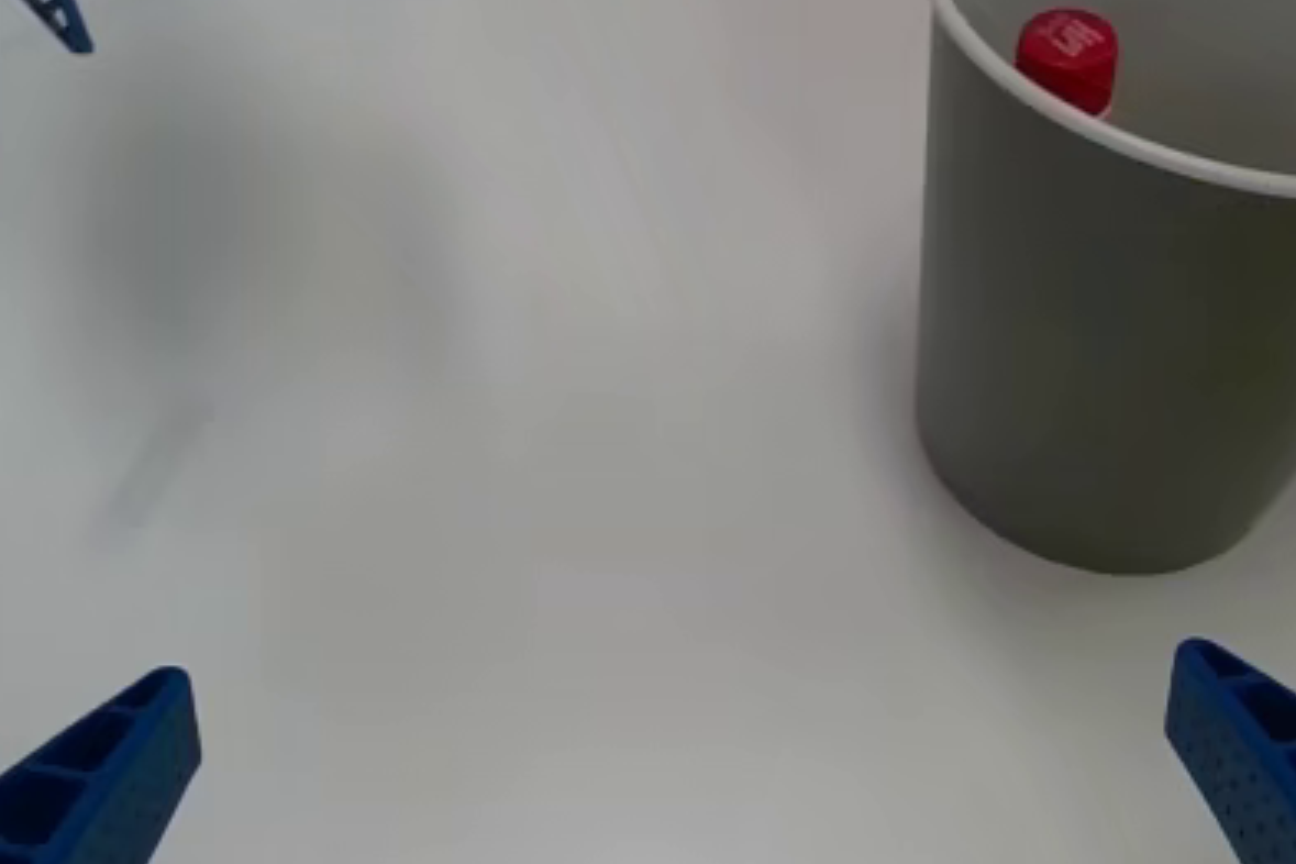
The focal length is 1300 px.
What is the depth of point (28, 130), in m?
0.686
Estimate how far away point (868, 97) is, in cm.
71.5
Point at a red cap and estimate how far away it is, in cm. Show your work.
Position in the image: (1076, 57)
Edges: (1021, 46), (1117, 70)
Apparent span = √((1117 − 1021)² + (70 − 46)²) = 99 px
Real span ≈ 3.0 cm
Distance from the camera = focal length × real span ÷ apparent span = 1300 × 3.0 ÷ 99 = 39.4 cm
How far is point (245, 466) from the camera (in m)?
0.549
